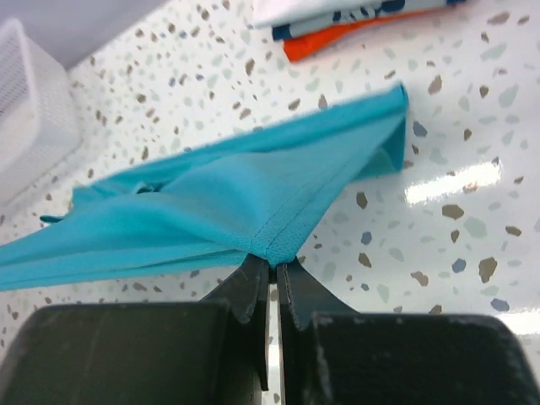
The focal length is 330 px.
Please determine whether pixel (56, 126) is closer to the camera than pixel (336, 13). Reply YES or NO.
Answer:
NO
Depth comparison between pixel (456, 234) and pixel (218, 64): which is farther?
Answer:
Pixel (218, 64), it's more distant.
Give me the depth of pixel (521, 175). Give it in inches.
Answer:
Approximately 13.0 in.
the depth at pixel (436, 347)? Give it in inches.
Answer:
Maybe 1.2 in.
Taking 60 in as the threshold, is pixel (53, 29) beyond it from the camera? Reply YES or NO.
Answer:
NO
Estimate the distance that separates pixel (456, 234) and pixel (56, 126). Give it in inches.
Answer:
The distance is about 25.0 in.
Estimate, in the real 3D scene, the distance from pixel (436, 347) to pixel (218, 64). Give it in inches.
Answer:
My estimate is 21.4 in.
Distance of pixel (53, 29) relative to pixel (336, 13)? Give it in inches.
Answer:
About 21.8 in.
